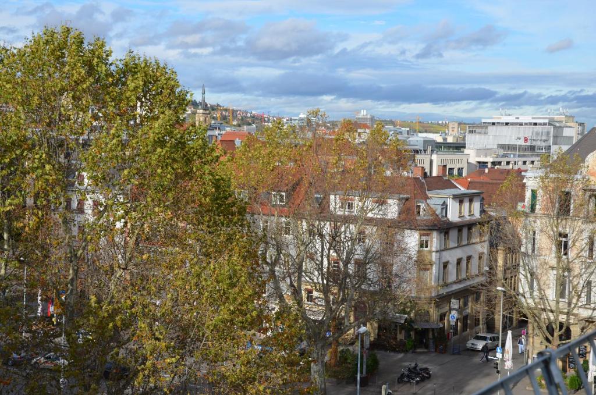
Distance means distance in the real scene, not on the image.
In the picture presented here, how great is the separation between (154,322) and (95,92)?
8.71 m

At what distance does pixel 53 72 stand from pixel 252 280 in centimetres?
1004

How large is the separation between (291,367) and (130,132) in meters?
10.1

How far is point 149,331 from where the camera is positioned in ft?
68.9

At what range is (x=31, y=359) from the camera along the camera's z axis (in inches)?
822

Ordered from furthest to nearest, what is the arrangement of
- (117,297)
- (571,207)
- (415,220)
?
(415,220), (571,207), (117,297)

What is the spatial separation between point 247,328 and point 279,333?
106 inches

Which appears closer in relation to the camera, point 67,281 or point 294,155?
point 67,281

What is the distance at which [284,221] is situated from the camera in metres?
42.6

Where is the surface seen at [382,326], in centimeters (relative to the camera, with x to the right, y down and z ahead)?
(688, 1052, 5762)

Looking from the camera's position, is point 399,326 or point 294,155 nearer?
point 294,155

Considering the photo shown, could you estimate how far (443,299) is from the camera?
196ft

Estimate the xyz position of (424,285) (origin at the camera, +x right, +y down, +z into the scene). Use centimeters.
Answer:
(982, 690, 5491)

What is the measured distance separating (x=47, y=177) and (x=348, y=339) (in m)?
36.0

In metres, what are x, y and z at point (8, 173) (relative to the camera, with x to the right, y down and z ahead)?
(-9.90, -0.82, 24.08)

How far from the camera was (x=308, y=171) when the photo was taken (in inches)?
1585

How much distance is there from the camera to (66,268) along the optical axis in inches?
1013

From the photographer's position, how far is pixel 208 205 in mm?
26422

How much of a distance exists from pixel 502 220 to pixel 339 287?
12526 mm

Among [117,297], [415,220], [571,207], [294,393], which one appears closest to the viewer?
[117,297]

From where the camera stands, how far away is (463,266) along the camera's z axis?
62500 mm

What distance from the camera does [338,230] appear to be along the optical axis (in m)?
41.5
